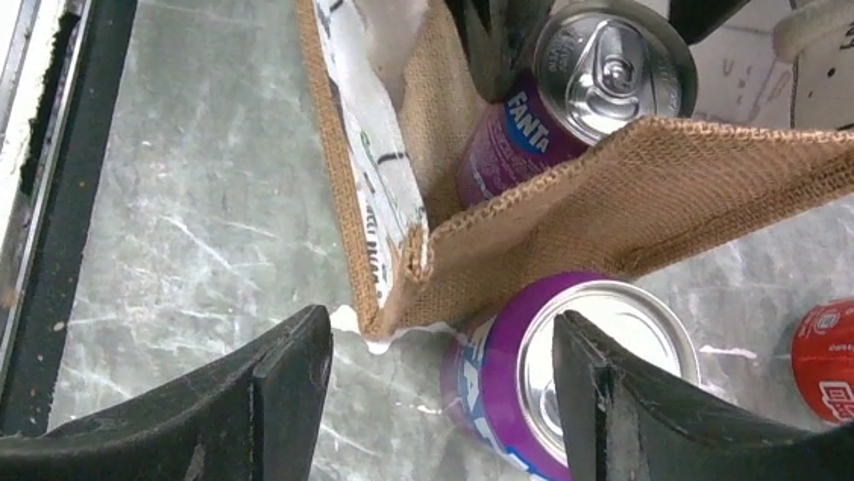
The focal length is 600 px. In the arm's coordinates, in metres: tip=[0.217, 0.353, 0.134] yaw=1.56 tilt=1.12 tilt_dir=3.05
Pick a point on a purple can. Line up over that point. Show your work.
Purple can: pixel (498, 366)
Spot straight below the gripper: (410, 347)
Offset right in the picture ~ 0.015 m
Offset up in the picture ~ -0.012 m
Picture right, in the arm's axes = (cos(yaw), sin(yaw)) = (cos(1.56), sin(1.56)) = (0.011, 1.000)
Picture up, in the arm's axes = (-sin(yaw), cos(yaw)) = (-1.000, 0.011)
Move = offset right * picture right + offset up * picture up = 0.015 * (0.011, 1.000) + (-0.012) * (-1.000, 0.011) = (0.012, 0.015) m
New position = tip + move = (0.217, 0.353) + (0.012, 0.015) = (0.229, 0.368) m
Distance to move = sqrt(0.012**2 + 0.015**2) = 0.019 m
Already lined up (within 0.02 m)? 0.019 < 0.02, so yes
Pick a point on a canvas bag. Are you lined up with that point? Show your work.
Canvas bag: pixel (771, 149)
Spot straight below the gripper: (410, 347)
Offset right in the picture ~ 0.076 m
Offset up in the picture ~ 0.040 m
Picture right, in the arm's axes = (cos(yaw), sin(yaw)) = (cos(1.56), sin(1.56)) = (0.011, 1.000)
Picture up, in the arm's axes = (-sin(yaw), cos(yaw)) = (-1.000, 0.011)
Move = offset right * picture right + offset up * picture up = 0.076 * (0.011, 1.000) + 0.040 * (-1.000, 0.011) = (-0.039, 0.076) m
New position = tip + move = (0.217, 0.353) + (-0.039, 0.076) = (0.178, 0.429) m
Distance to move = sqrt((-0.039)**2 + 0.076**2) = 0.085 m
Lined up (within 0.02 m)? 0.085 >= 0.02, so no
